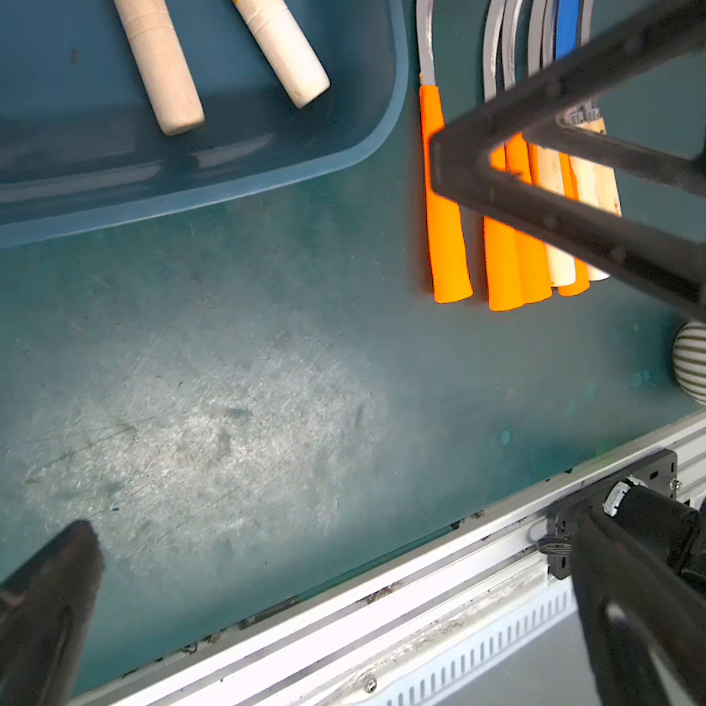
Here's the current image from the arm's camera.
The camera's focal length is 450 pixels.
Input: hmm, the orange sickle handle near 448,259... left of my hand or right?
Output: The answer is right.
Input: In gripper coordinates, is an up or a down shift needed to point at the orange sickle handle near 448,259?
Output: Go down.
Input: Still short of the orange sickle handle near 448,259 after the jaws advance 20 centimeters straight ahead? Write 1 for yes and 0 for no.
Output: 1
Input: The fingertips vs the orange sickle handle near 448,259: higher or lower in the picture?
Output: In the picture, the fingertips appear lower than the orange sickle handle near 448,259.
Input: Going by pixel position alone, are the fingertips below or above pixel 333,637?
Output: In the shot, the fingertips are above pixel 333,637.
